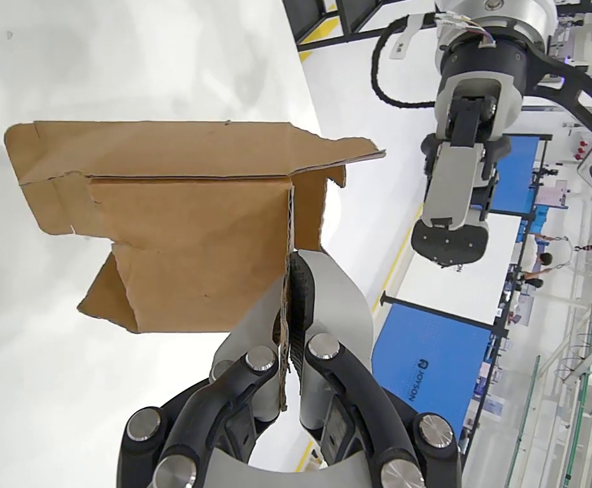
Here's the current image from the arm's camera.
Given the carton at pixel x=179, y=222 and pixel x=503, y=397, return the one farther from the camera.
pixel x=503, y=397
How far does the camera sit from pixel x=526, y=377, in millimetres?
roughly 3470 millimetres
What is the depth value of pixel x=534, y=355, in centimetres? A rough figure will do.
roughly 355 centimetres
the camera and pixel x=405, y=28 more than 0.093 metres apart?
yes
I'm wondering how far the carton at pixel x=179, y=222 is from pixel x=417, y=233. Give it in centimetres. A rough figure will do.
roughly 22 centimetres
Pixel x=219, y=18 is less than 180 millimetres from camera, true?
no
